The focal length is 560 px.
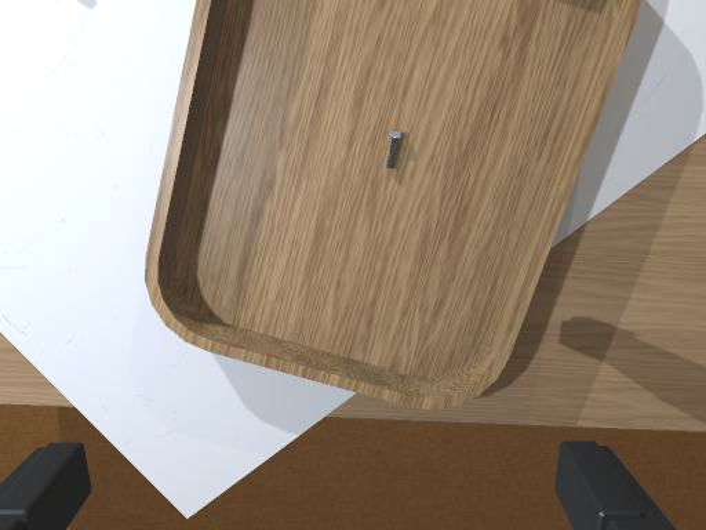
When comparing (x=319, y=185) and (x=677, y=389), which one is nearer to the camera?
(x=319, y=185)

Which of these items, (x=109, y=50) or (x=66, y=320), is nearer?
(x=109, y=50)

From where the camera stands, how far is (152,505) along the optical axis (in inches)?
54.54

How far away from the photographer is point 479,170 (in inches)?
13.21

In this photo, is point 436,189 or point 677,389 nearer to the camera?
point 436,189

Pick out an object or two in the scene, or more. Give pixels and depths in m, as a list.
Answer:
- tray [355,233]: 0.347 m
- bolt [393,146]: 0.329 m

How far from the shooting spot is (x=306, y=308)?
0.360 metres

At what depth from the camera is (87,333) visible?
14.65 inches

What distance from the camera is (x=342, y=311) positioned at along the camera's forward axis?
14.14 inches

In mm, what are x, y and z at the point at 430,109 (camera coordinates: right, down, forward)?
(45, -90, 328)

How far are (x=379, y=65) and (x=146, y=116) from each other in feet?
0.466

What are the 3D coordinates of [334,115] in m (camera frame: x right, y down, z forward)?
(-0.011, -0.088, 0.331)

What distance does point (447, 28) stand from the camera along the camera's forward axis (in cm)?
31.8

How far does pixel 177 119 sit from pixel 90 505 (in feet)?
4.569

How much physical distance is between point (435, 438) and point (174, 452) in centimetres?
101.5

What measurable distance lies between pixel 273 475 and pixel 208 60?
1215mm

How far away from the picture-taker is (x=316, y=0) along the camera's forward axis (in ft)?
1.039

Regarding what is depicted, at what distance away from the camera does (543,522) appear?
1.358 metres
